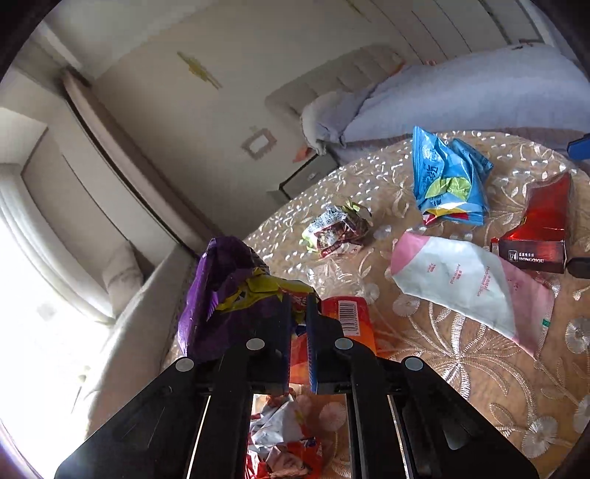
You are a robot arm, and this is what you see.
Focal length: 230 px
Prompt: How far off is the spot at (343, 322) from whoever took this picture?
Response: Roughly 0.15 m

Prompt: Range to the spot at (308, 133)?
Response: Roughly 1.47 m

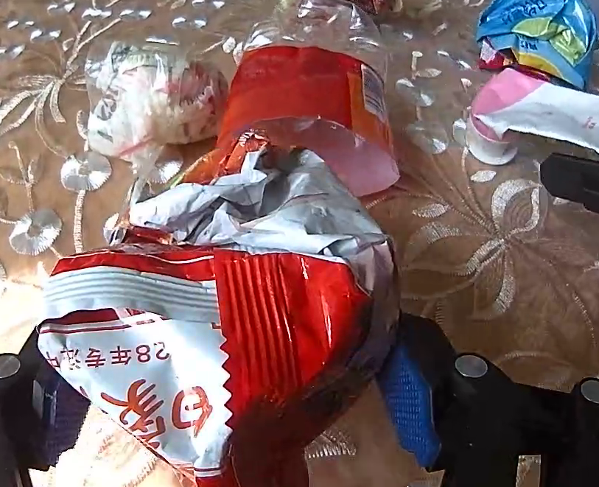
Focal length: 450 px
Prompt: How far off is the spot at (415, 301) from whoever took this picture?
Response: Roughly 0.17 m

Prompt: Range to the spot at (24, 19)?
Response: Roughly 0.27 m

